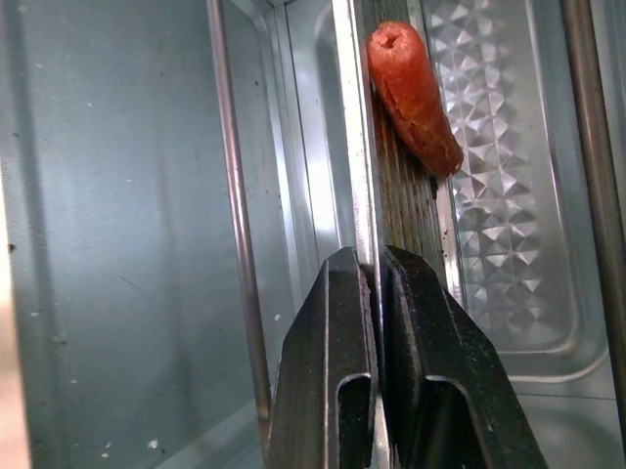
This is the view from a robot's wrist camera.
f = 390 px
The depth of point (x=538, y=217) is 0.209 m.
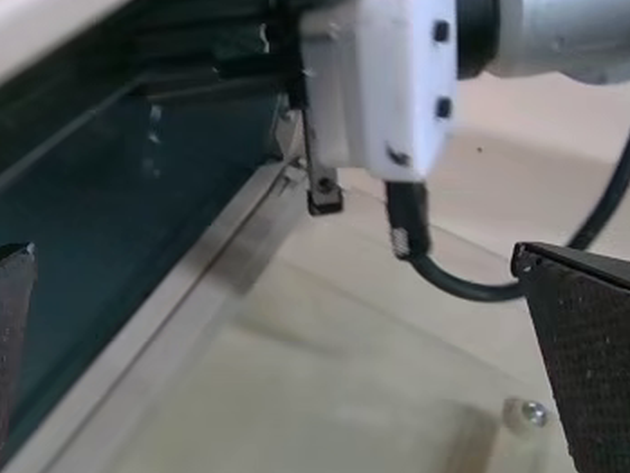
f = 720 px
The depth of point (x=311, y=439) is 0.267 m.
